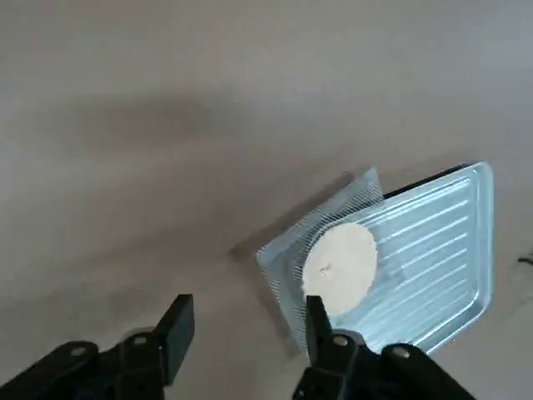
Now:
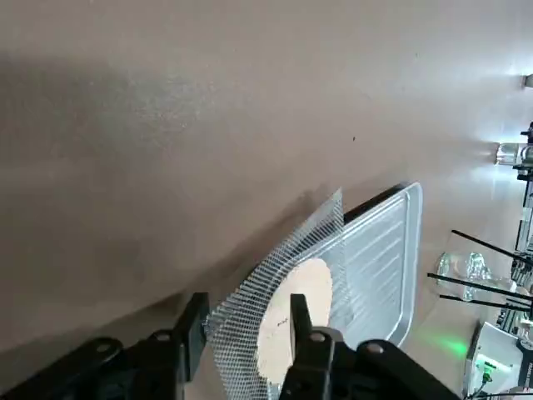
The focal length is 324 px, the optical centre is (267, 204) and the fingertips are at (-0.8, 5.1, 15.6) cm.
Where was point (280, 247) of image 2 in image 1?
[314, 213]
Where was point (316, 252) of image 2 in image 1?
[355, 218]
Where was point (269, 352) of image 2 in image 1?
[312, 288]
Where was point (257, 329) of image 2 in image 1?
[301, 269]
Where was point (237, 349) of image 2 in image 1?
[283, 279]
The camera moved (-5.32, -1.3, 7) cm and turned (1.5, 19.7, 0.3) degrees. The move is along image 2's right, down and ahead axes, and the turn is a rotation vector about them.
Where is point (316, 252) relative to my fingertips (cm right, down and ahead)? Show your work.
Match in image 1: (355, 218)
Lens distortion: small
With the camera's turn undone = (355, 218) rotated by (-1.5, -19.7, -0.3) degrees = (242, 226)
Parallax in x = 242 - 316 = -74 px
Pixels from centre = 242 - 267 = -25 px
Depth = (focal length * move right - pixels from centre * move ahead) / parallax = (324 * (-5.32) - (-25) * 7) / (-74) = (-1723.68 - (-175)) / (-74) = -1548.68 / (-74) = 20.9 cm
Right of the camera = (x - centre x) * depth / focal length = (316 - 267) * 20.9 / 324 = 3.2 cm
Down from the camera = (y - centre y) * depth / focal length = (252 - 204) * 20.9 / 324 = 3.1 cm
From the fingertips = (right, down, depth) - fingertips = (3.2, 3.1, 20.9) - (-0.8, 5.1, 15.6) = (4.0, -2.0, 5.3) cm
Between the fingers? no
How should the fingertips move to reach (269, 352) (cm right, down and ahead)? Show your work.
Match in image 1: (312, 288)
Lens distortion: small
With the camera's turn undone = (312, 288) rotated by (-1.5, -19.7, -0.3) degrees = (200, 298)
Parallax in x = 200 - 269 = -69 px
Pixels from centre = 200 - 267 = -67 px
Depth = (focal length * move right - pixels from centre * move ahead) / parallax = (324 * (-5.32) - (-67) * 7) / (-69) = (-1723.68 - (-469)) / (-69) = -1254.68 / (-69) = 18.2 cm
Right of the camera = (x - centre x) * depth / focal length = (269 - 267) * 18.2 / 324 = 0.1 cm
Down from the camera = (y - centre y) * depth / focal length = (352 - 204) * 18.2 / 324 = 8.3 cm
From the fingertips = (right, down, depth) - fingertips = (0.1, 8.3, 18.2) - (-0.8, 5.1, 15.6) = (0.9, 3.2, 2.6) cm
Between the fingers? no
